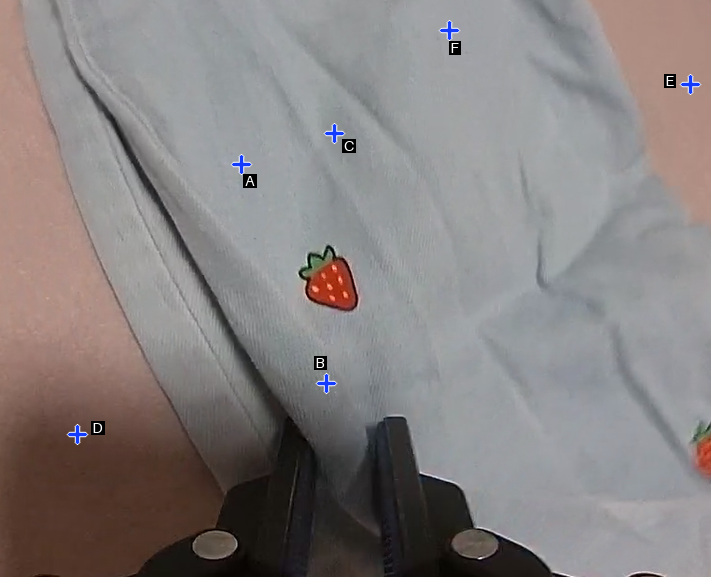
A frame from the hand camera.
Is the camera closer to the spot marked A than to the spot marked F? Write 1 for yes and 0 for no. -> 1
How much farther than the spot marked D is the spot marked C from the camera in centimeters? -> roughly 4.3cm
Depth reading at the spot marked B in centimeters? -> roughly 11.8cm
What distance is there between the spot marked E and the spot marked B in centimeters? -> roughly 27.9cm
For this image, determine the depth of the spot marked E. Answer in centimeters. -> roughly 27.0cm
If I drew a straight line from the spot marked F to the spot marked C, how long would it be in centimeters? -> roughly 6.0cm
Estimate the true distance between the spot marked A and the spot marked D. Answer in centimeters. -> roughly 7.1cm
